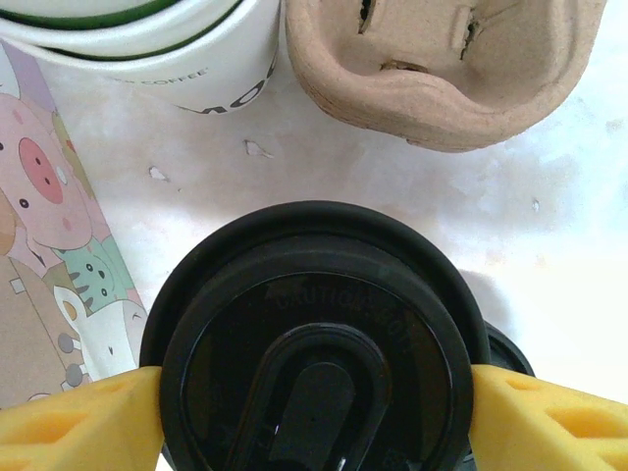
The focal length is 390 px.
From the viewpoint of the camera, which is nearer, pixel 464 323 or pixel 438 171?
pixel 464 323

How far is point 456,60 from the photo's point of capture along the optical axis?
16.3 centimetres

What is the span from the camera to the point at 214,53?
0.321 feet

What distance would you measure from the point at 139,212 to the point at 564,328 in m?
0.24

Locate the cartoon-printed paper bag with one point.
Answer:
(39, 226)

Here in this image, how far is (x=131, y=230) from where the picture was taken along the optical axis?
0.662ft

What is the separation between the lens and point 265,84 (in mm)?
181

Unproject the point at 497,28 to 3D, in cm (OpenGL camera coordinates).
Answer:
(7.1, 8.2, -14.8)

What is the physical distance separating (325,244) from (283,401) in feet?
0.11

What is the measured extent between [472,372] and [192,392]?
0.06 metres

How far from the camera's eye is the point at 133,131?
7.75 inches

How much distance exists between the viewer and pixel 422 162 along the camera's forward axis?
20.2 centimetres

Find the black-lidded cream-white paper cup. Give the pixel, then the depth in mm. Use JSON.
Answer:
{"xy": [314, 314], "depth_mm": 82}

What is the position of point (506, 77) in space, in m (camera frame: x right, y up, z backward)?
(0.073, 0.061, -0.144)

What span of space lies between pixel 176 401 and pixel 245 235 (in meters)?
0.04

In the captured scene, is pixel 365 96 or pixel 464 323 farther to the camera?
pixel 365 96

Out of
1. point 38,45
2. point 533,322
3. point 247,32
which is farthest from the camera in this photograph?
point 533,322

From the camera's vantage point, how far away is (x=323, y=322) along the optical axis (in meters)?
0.08

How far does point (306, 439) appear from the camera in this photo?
8.2 centimetres
